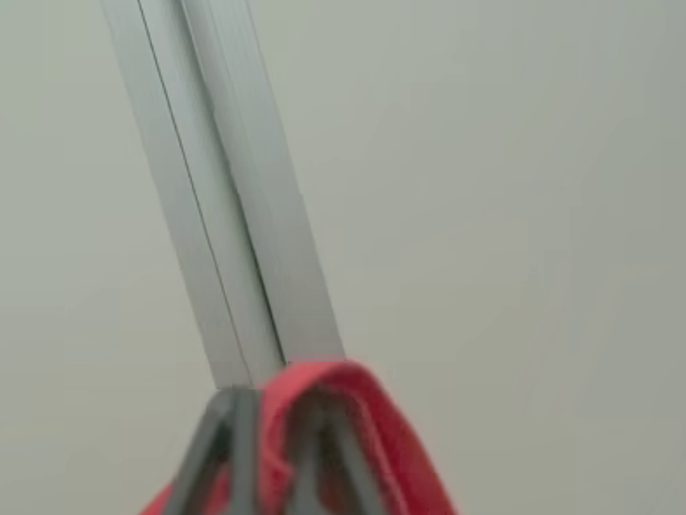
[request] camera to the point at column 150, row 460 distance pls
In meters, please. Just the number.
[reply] 0.461
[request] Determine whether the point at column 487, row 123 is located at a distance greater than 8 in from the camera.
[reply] Yes
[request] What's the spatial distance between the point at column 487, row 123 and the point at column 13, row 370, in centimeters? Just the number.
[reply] 29.2
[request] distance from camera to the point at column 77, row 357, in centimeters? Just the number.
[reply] 46.8
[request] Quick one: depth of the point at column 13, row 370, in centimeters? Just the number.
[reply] 47.5
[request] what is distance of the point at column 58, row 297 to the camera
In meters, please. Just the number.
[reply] 0.469
